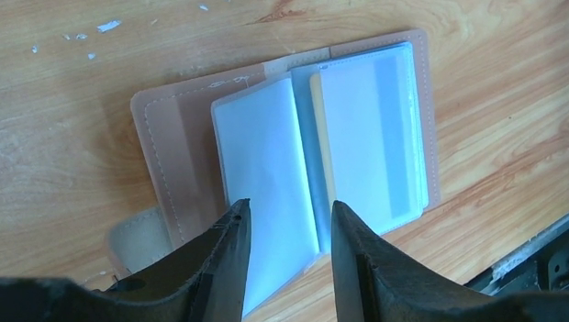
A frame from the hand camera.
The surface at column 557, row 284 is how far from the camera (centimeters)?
30.6 centimeters

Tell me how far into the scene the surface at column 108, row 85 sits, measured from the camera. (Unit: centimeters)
15.6 centimeters

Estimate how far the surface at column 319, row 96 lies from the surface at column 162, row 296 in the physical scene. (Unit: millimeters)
132 millimeters

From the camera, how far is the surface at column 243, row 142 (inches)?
6.5 inches

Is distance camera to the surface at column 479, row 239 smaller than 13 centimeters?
no

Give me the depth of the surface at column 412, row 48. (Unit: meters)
0.215 meters

